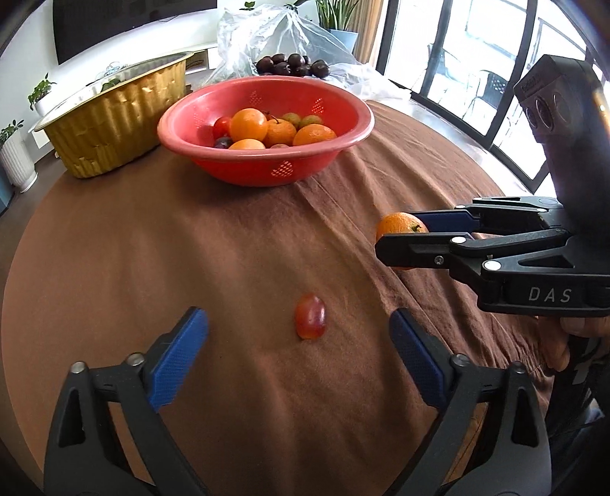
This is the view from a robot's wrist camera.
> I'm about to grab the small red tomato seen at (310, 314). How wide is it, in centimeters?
1.7 cm.
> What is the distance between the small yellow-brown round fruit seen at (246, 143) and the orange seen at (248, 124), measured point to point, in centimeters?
2.4 cm.
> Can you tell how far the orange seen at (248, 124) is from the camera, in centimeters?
18.2 cm.
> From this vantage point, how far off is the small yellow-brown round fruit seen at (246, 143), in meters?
0.174 m.
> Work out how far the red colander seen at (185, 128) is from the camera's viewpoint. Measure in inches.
7.5 in.
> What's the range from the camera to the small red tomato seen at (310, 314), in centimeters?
12.3 cm.
